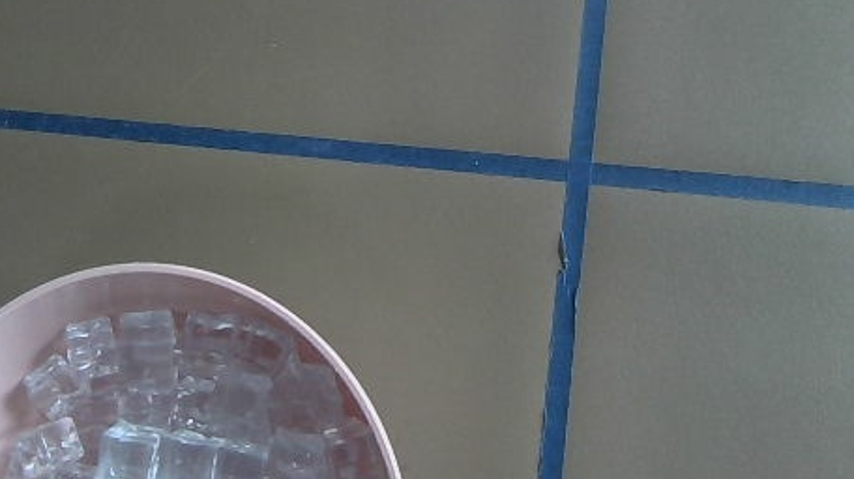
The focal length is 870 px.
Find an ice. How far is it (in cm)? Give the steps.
Pixel: (92, 356)
Endpoints: (85, 322), (96, 375)
Size in the image = sqrt((96 - 85)^2 + (375 - 322)^2) = 54 px
Real size: about 2.3 cm
Depth = focal length * real size / size in the image = 870 * 2.3 / 54 = 37.1 cm
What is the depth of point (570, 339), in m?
0.38
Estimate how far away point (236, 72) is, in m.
0.43
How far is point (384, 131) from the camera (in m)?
0.41
